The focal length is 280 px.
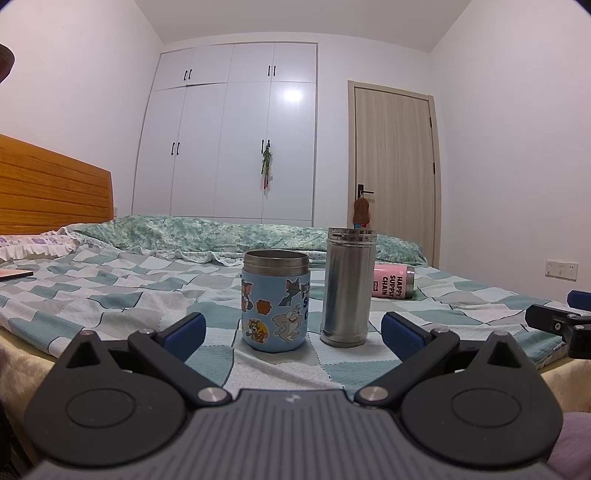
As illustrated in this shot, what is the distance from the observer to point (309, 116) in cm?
236.4

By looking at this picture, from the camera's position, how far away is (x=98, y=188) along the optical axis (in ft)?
5.61

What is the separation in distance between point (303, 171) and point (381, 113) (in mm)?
988

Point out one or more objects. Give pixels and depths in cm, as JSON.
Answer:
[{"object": "blue cartoon cup", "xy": [275, 300], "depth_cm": 29.5}]

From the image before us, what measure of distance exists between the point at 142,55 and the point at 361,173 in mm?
2534

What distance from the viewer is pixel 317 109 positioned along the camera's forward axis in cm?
236.4

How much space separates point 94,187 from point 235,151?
1.28m

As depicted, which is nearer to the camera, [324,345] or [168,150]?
[324,345]

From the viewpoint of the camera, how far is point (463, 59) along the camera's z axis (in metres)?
1.75

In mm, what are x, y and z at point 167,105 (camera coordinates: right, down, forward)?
(-1312, -1445, 2333)

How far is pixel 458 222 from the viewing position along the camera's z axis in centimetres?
216.8

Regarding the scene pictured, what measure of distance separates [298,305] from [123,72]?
2710 mm

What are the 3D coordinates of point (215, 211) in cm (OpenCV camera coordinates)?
(-71.4, -31.1, 237.5)

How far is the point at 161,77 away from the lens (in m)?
2.32

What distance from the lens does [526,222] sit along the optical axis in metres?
1.31

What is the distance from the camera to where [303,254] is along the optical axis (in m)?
0.35

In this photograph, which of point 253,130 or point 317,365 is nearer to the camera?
point 317,365

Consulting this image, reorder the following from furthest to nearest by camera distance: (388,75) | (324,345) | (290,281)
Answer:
(388,75) → (324,345) → (290,281)
